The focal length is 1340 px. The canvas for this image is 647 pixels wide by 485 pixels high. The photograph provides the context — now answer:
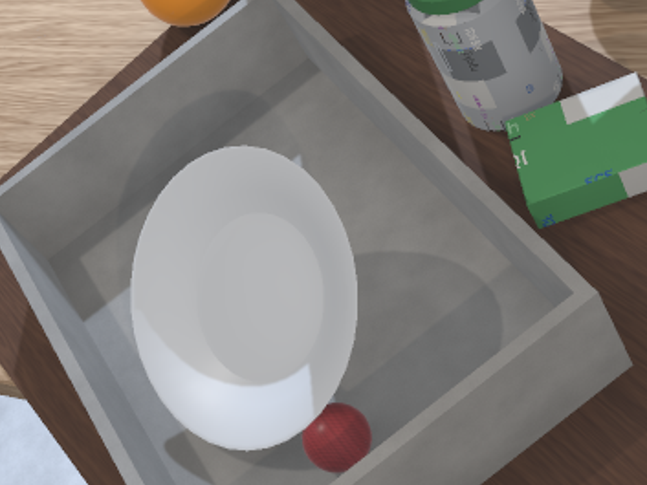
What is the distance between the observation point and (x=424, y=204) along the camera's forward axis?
86.1cm

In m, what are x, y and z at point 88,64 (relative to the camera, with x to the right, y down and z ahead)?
(-0.194, -0.147, 1.108)

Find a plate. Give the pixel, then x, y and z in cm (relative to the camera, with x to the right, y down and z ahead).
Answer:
(244,297), at (-4.8, 3.3, 80.9)

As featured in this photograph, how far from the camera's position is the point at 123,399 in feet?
2.82

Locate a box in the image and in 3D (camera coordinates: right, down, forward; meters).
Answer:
(589, 150), at (0.158, -0.054, 0.800)

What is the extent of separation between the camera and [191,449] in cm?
82.5

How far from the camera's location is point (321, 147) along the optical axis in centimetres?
93.0

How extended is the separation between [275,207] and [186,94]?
0.20 m

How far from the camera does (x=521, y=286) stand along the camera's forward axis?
2.603ft

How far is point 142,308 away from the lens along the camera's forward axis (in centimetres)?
84.1

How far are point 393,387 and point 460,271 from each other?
0.277 feet

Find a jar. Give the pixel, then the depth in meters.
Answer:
(481, 24), 0.792 meters

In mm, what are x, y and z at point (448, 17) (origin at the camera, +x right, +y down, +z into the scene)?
(73, -133, 793)

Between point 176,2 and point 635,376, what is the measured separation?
1.573 feet

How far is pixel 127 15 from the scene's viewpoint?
1125mm

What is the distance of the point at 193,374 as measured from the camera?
82.5cm
